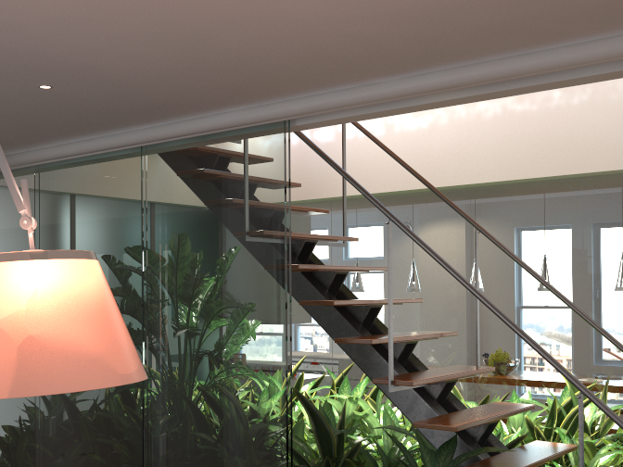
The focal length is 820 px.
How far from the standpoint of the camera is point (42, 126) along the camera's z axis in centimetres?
390

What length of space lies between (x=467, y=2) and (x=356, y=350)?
1959 mm

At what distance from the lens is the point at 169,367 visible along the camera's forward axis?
3888mm

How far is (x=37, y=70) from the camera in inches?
115

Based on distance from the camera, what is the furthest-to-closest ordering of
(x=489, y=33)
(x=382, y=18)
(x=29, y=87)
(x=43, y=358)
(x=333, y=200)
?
(x=333, y=200) > (x=29, y=87) > (x=489, y=33) > (x=382, y=18) > (x=43, y=358)

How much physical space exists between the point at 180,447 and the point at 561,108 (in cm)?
313

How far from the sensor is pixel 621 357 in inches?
197

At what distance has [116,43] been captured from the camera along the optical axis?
2619 millimetres

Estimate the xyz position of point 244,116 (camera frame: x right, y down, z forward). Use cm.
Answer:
(-29, -50, 352)

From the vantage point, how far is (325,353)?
640 cm

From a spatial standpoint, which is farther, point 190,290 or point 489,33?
point 190,290

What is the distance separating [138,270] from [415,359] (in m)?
1.43

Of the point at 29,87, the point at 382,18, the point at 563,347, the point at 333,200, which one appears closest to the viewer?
the point at 382,18

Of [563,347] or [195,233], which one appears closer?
[195,233]

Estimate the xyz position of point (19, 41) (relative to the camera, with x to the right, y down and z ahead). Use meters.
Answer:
(-0.91, -0.60, 2.59)

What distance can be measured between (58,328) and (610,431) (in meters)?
4.44

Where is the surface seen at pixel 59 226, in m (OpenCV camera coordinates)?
(-1.37, -0.04, 4.47)

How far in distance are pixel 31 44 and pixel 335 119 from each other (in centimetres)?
129

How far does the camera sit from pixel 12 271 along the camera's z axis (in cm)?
137

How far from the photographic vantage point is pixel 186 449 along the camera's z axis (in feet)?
12.4

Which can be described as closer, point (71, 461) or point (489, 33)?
point (489, 33)

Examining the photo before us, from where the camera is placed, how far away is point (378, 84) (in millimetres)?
3107

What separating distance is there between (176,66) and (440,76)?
36.5 inches
